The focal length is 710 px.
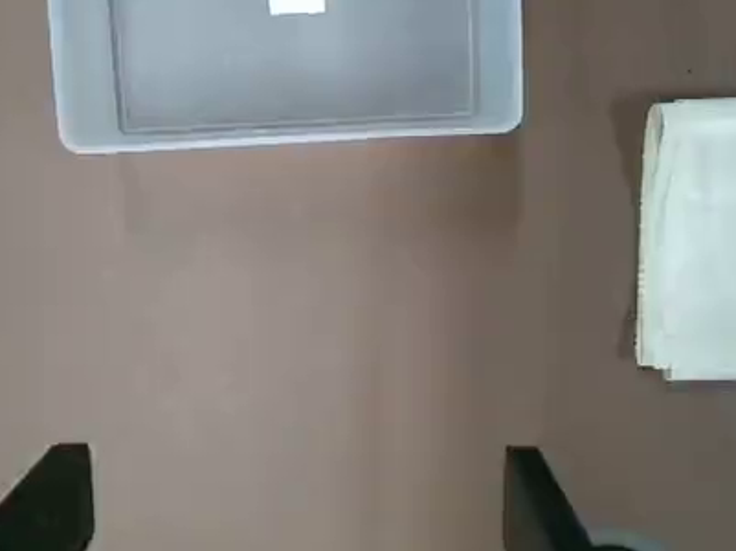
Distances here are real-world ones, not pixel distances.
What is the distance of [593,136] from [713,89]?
106mm

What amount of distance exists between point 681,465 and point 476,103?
0.37 meters

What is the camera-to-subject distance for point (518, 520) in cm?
13.2

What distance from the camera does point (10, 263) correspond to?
0.59 metres

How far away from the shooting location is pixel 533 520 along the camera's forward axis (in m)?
0.12

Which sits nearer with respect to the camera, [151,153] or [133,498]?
[151,153]

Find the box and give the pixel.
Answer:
(285,127)

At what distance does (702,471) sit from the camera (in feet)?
2.14

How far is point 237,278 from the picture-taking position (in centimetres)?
60.5

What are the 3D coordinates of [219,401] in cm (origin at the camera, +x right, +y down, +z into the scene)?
(-13.0, 10.9, 62.3)

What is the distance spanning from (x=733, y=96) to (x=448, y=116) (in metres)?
0.24

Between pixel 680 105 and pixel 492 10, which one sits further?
pixel 680 105

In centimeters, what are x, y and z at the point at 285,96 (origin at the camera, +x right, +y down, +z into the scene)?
(-6.9, -14.9, 58.1)

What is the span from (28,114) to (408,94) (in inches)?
12.47

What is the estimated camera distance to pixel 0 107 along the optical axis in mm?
570

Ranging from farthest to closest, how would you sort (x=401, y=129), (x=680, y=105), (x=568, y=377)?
(x=568, y=377) > (x=680, y=105) > (x=401, y=129)

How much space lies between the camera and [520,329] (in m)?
0.62

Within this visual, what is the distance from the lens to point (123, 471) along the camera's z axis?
24.86 inches
